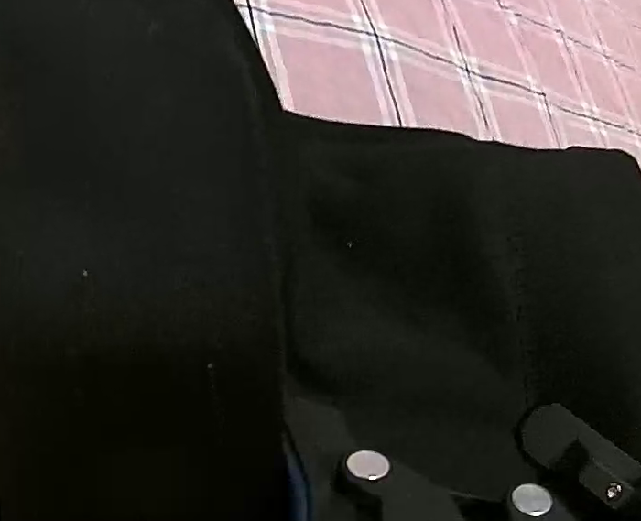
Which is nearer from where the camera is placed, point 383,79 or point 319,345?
point 319,345

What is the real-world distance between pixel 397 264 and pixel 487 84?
0.697 feet

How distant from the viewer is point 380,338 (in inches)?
7.48

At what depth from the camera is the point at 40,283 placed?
79mm

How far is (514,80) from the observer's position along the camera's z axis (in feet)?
1.24

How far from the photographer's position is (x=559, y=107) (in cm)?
39.9

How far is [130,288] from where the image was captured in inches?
3.19

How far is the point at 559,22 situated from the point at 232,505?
500 millimetres

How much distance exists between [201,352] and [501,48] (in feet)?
1.23

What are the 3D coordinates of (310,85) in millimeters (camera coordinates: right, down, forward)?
(-2, -88, 279)

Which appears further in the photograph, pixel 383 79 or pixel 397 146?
pixel 383 79

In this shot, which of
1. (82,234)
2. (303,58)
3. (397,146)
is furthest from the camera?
(303,58)

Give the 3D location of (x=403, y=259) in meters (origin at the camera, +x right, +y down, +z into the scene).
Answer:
(0.030, 0.000, 0.202)

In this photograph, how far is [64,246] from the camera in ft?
0.27

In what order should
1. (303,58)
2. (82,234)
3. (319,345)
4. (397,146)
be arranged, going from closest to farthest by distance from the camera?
1. (82,234)
2. (319,345)
3. (397,146)
4. (303,58)

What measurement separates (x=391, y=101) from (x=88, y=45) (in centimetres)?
22.5

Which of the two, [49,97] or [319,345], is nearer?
[49,97]

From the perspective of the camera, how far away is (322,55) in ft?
0.95

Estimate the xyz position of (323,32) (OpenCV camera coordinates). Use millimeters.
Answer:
(7, -124, 296)

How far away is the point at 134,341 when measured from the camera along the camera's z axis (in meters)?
0.08

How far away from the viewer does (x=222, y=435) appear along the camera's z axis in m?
0.08

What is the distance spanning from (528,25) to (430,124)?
7.34 inches

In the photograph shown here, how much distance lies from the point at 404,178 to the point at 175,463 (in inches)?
6.12
